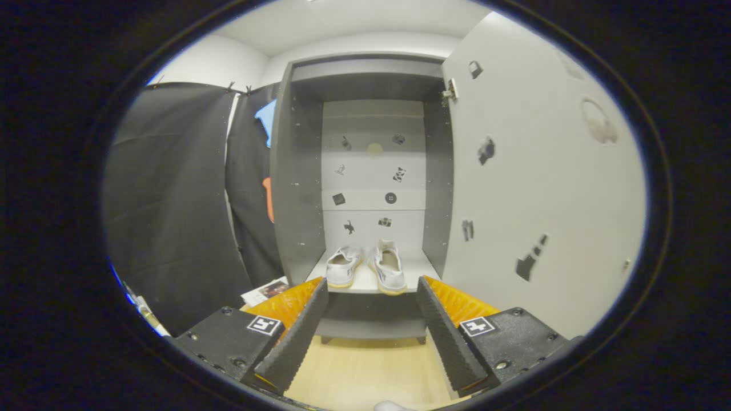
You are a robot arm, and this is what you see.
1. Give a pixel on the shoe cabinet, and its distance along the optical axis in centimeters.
(297, 188), 43.1 centimetres
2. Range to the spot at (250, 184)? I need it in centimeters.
82.8 centimetres
